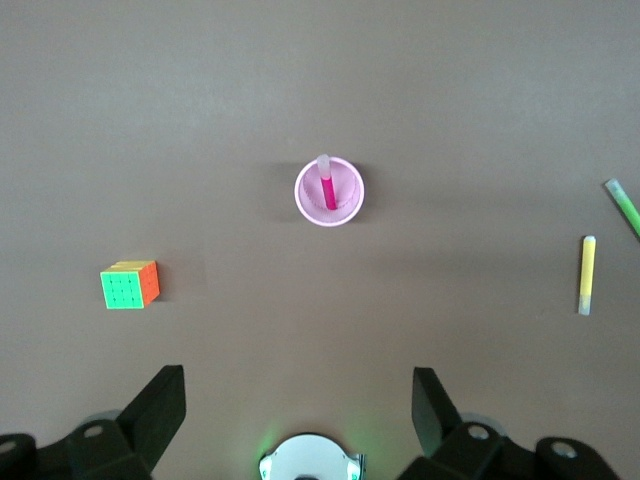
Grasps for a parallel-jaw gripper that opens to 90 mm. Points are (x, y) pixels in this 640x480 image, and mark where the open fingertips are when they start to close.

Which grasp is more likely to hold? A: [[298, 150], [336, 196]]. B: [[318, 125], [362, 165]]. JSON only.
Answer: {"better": "A", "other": "slips"}

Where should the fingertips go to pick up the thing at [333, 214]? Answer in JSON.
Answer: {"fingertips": [[300, 158], [339, 193]]}

